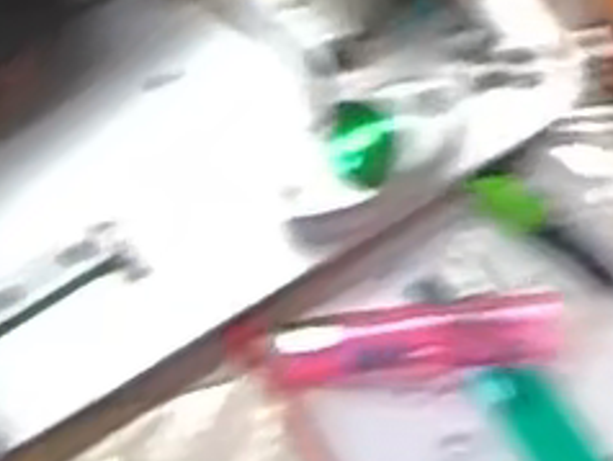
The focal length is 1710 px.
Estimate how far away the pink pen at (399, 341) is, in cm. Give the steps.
Opposite edges: (242, 362), (566, 326)
Actual size across the view ≈ 9.6 cm
Size in pixels = √((566 - 242)² + (362 - 326)²) = 326 px
Depth = focal length · actual size / size in pixels = 1710 · 9.6 / 326 = 50.4 cm
